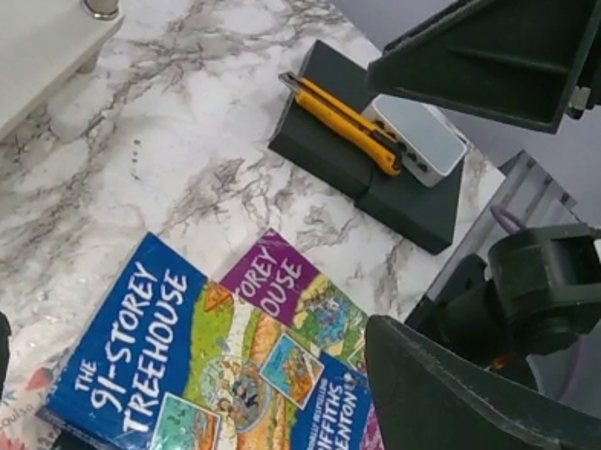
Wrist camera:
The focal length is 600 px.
Fill the blank with left or right so the sentence is correct for the camera view: 'The gripper is not to the ___ of the purple book near column 274, row 276.'
Answer in JSON. -> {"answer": "right"}
Would taping a card over the right half of the image leave the blue book near column 185, row 383 mostly uncovered? Answer in JSON. -> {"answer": "yes"}
If the purple book near column 274, row 276 slid a bit leftward in the camera's view, would the room between it and the gripper become larger or smaller? Answer in JSON. -> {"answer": "smaller"}
